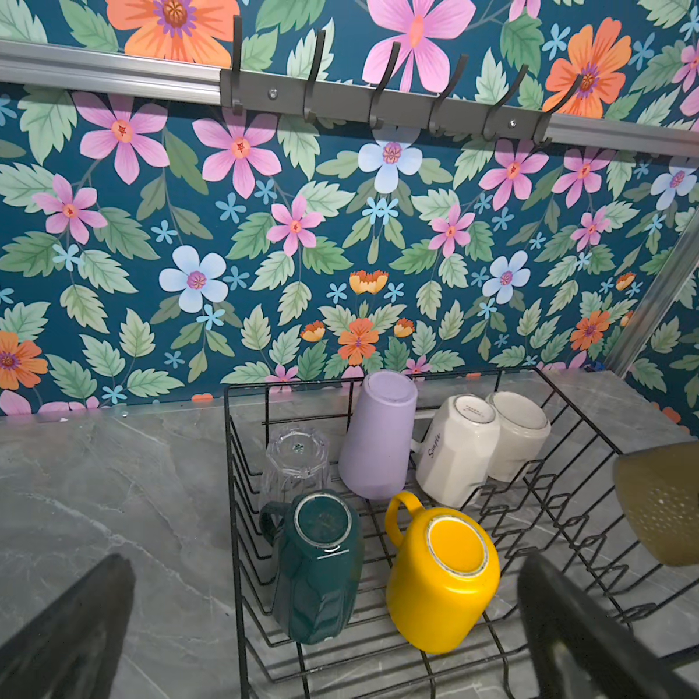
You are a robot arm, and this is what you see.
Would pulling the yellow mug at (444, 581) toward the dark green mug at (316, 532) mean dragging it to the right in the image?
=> no
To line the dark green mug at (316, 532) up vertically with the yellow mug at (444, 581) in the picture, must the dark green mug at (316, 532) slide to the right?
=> yes
